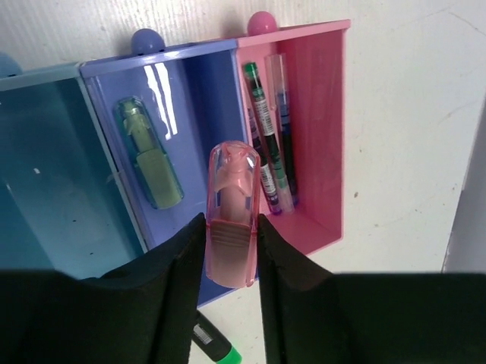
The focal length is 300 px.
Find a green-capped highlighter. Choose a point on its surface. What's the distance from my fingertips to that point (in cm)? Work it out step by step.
Where the fingertips would meet: at (230, 219), depth ≈ 14.9 cm
Green-capped highlighter: at (150, 161), depth ≈ 21.4 cm
Forward = object depth − fingertip depth = 21.4 − 14.9 = 6.5 cm
Right of the fingertips ≈ -6.0 cm
Down from the fingertips ≈ -3.5 cm
Distance = √(forward² + right² + down²) = √(6.5² + (-6.0)² + (-3.5)²) = 9.5 cm
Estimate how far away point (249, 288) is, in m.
0.335
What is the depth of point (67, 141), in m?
0.196
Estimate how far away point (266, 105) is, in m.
0.240
